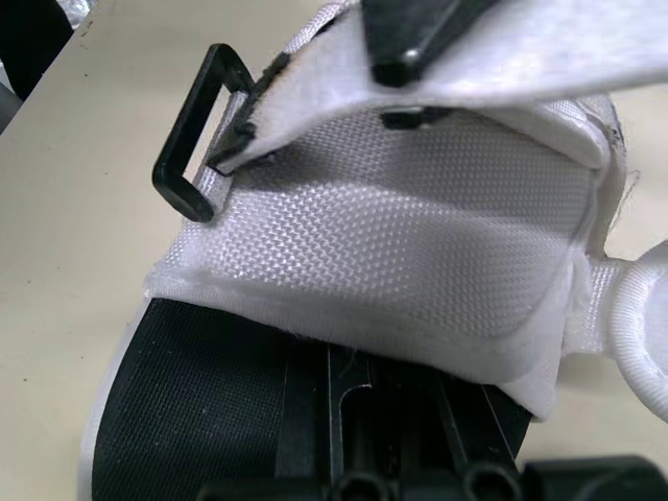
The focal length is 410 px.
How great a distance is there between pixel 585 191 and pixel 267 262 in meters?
0.064

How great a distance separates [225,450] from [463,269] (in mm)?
59

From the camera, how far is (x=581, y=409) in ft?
0.397

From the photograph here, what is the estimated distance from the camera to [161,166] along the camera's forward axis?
2.40 inches

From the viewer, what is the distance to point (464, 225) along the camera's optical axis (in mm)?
70

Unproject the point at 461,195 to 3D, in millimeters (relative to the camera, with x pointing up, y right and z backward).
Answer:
(9, 22, -70)

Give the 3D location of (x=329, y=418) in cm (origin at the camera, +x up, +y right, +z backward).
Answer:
(-2.5, -0.1, -6.1)

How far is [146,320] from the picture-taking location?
8.1cm

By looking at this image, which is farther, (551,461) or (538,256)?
(538,256)

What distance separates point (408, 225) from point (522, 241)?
0.023 m

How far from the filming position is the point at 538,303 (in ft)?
0.238

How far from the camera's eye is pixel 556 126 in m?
0.074

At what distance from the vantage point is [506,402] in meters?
0.075

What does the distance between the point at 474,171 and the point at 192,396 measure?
7.0cm

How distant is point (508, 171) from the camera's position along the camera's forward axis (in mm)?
73

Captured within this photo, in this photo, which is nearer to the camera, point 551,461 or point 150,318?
point 551,461

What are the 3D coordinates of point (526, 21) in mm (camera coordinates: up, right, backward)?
(25, 21, -44)

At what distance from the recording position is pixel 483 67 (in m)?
0.046

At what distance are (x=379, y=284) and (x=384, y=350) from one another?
0.010m
